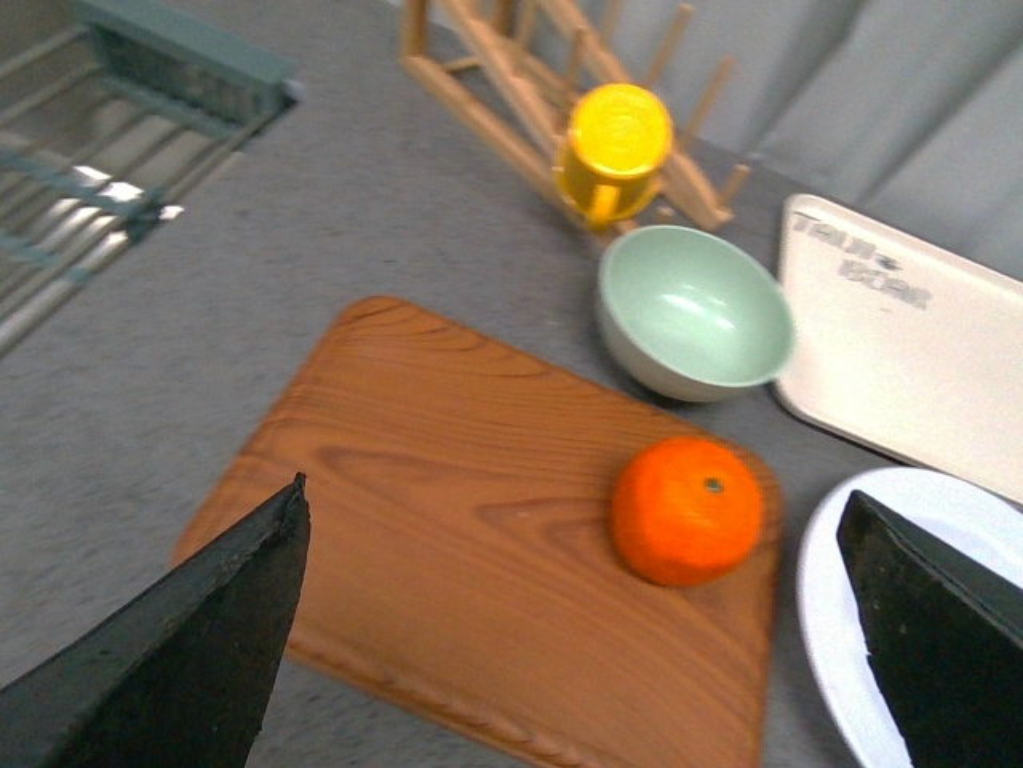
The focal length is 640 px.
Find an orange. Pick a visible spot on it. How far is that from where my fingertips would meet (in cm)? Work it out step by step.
Where the fingertips would meet: at (575, 509), depth ≈ 10.2 cm
Orange: at (686, 509), depth ≈ 30.5 cm
Ahead = object depth − fingertip depth = 30.5 − 10.2 = 20.3 cm
Right of the fingertips ≈ 7.4 cm
Down from the fingertips ≈ 3.7 cm
Distance = √(ahead² + right² + down²) = √(20.3² + 7.4² + 3.7²) = 21.9 cm
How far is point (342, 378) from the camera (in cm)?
38.0
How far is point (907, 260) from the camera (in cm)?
61.4
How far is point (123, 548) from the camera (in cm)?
30.4
